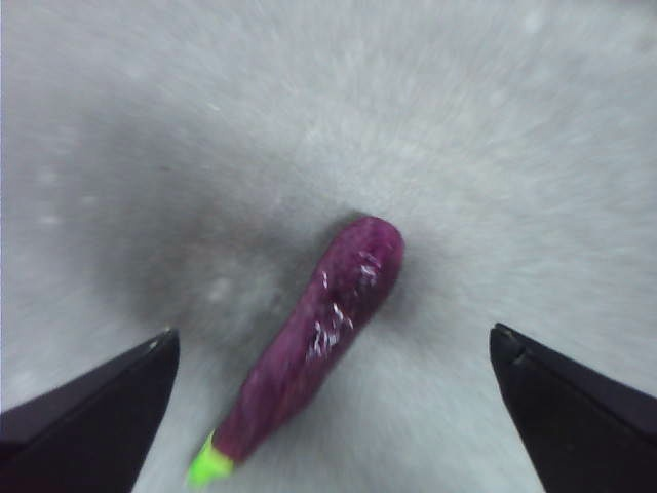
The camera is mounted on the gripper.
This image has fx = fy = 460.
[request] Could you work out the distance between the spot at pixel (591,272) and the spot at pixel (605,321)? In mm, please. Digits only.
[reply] 26
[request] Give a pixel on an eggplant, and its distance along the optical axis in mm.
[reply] (323,333), 241 millimeters
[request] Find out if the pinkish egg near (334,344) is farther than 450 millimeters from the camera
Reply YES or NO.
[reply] No pinkish egg in this image
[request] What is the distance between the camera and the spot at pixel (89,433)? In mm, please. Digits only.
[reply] 91
